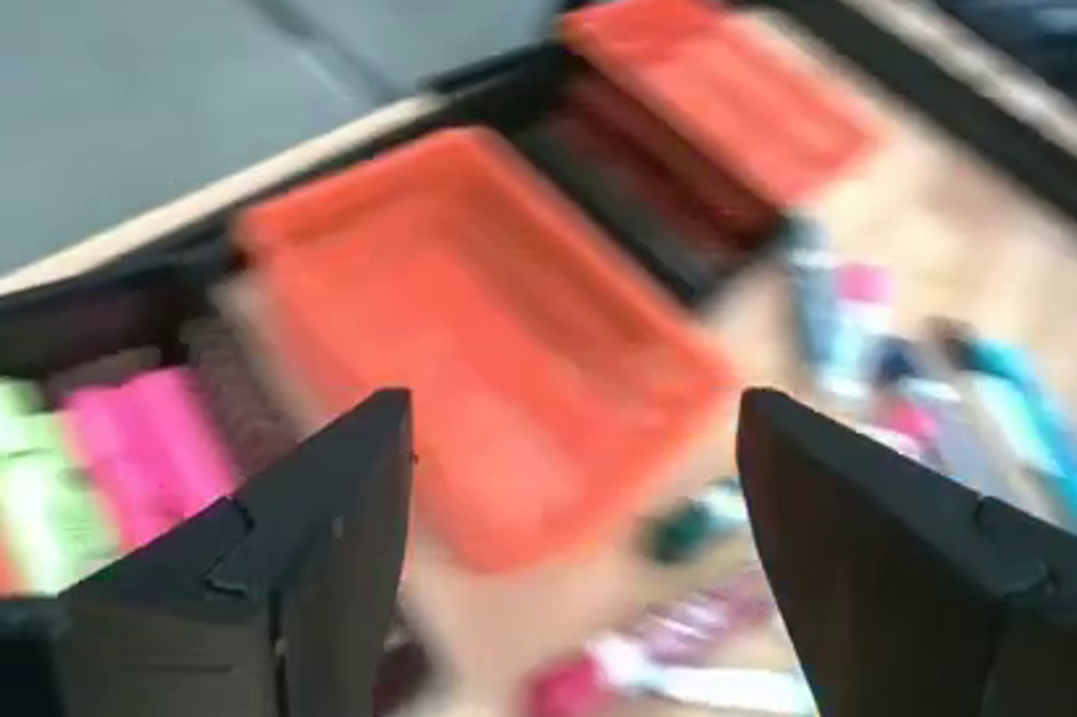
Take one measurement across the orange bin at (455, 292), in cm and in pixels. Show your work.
Physical span ≈ 15.6 cm
Edges: (341, 174), (637, 508)
Span in the image = √((637 - 341)² + (508 - 174)²) = 446 px
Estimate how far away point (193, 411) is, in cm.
27.2
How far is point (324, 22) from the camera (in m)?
1.89
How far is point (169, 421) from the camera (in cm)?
26.9
